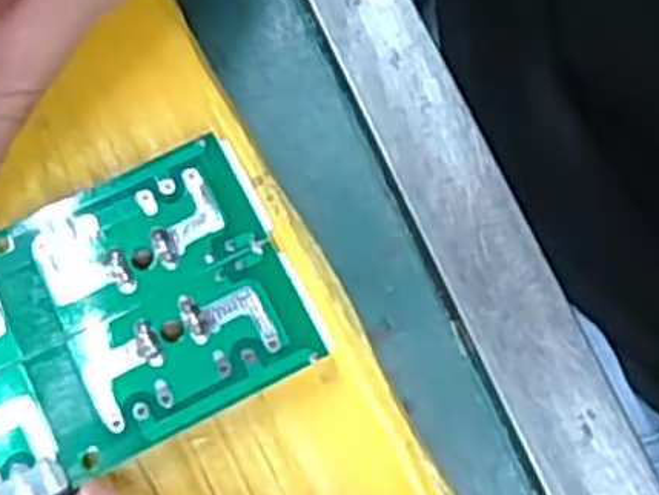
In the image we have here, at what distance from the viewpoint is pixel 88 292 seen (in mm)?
201

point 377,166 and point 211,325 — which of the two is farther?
point 377,166

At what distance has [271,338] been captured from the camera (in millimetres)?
203

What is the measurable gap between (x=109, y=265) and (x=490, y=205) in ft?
0.30

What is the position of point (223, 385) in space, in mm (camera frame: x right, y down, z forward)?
(-21, 27, 200)

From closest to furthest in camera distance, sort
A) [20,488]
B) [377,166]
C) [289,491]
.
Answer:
1. [20,488]
2. [289,491]
3. [377,166]

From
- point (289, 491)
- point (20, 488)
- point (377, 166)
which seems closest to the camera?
point (20, 488)

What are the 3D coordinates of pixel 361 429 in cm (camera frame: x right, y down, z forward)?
(0.6, 3.8, 21.6)

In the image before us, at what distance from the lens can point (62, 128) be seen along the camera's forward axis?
218mm

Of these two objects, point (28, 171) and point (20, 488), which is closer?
point (20, 488)

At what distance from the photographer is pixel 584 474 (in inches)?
9.03

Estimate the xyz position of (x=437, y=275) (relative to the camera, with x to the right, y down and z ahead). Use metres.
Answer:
(0.025, 0.006, 0.238)

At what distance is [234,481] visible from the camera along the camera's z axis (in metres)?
0.21

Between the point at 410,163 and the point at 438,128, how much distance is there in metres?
0.01

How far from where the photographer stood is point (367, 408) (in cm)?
21.7

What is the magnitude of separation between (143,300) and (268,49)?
0.08m

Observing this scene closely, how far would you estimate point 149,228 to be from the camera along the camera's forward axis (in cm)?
20.6

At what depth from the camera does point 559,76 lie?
0.33 meters

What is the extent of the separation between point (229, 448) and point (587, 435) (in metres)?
0.08

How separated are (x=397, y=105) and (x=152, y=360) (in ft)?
0.29

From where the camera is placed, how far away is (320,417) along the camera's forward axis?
215 millimetres

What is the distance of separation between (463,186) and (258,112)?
5.2cm
